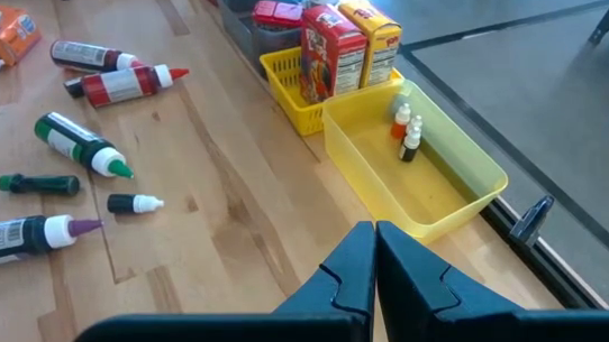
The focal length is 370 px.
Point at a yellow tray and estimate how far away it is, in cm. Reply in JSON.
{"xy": [439, 186], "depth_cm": 42.8}
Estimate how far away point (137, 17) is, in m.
0.570
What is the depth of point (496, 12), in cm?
258.9
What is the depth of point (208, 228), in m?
0.360
